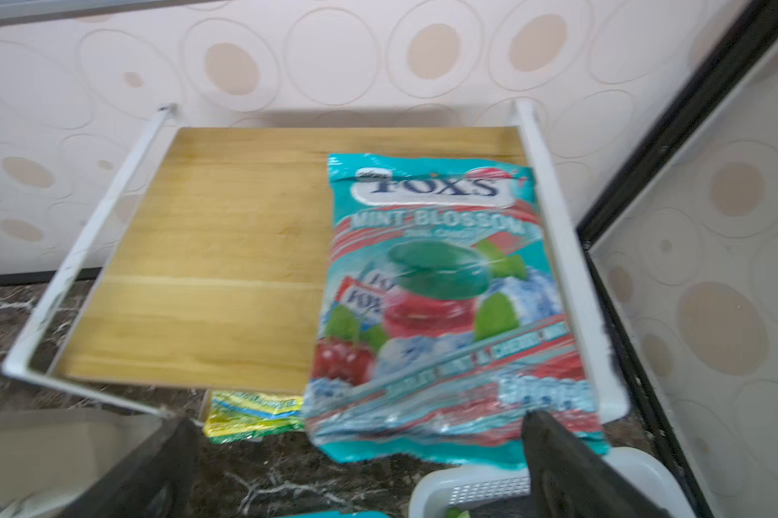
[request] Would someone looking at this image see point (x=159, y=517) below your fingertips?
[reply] Yes
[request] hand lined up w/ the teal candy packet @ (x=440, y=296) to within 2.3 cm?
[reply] No
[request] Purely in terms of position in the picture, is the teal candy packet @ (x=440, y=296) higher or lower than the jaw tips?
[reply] Higher
